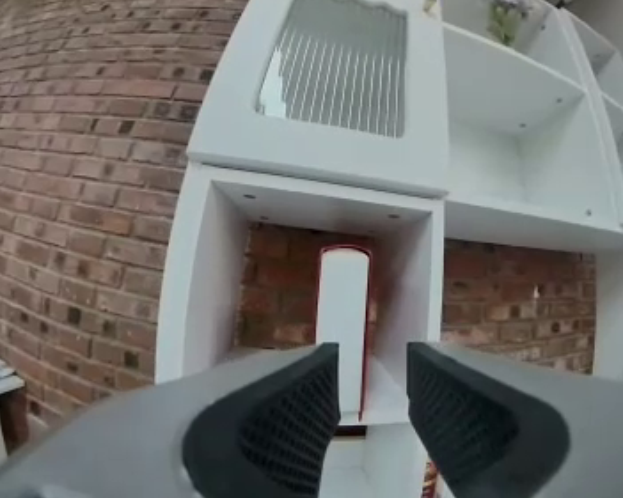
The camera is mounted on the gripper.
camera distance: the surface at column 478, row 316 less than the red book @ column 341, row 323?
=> No.
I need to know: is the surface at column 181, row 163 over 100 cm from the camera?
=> No.
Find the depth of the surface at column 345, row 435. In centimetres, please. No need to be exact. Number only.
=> 47
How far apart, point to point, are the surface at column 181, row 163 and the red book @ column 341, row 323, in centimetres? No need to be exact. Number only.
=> 55
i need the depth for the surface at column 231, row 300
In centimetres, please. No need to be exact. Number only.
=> 44
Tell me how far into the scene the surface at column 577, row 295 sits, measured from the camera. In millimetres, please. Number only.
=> 580
